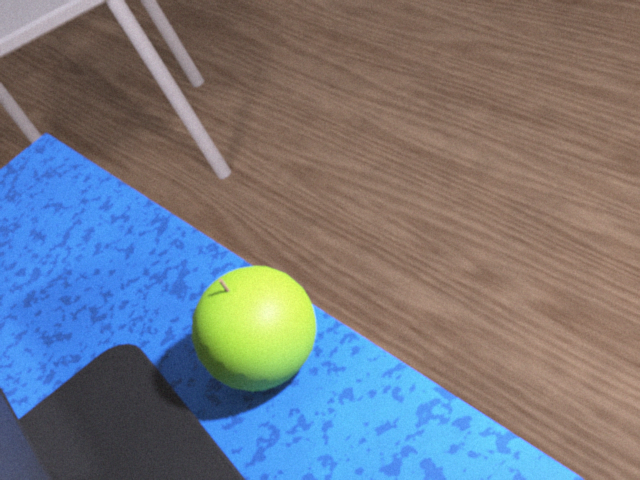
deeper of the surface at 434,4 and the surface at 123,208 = surface at 434,4
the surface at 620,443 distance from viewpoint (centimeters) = 129
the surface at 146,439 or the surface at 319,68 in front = surface at 146,439
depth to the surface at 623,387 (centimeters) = 134
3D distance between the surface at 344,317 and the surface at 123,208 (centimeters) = 80
